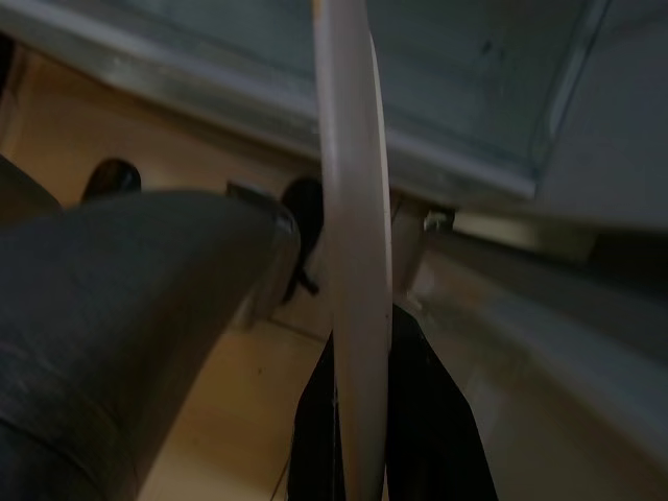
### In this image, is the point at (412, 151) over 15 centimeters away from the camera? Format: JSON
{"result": true}

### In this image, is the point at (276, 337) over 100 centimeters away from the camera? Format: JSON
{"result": false}

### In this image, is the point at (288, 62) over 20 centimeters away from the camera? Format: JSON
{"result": true}

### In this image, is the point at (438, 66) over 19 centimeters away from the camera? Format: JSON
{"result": true}

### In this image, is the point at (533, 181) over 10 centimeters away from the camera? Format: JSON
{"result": true}

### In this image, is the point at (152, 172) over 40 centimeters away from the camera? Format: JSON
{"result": true}

